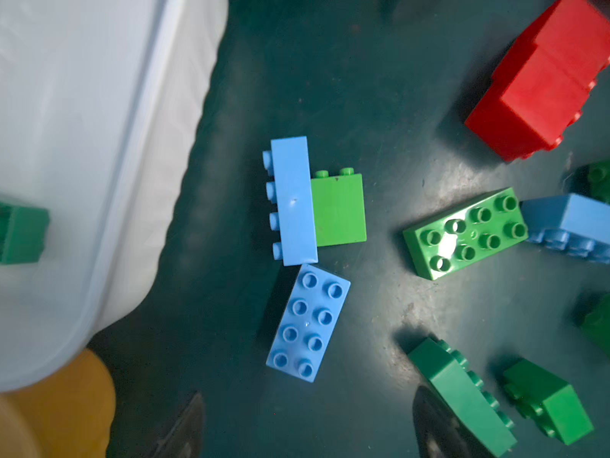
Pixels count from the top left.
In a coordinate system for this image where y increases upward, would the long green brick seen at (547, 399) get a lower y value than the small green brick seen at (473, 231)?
yes
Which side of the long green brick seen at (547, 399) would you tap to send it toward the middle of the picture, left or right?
right
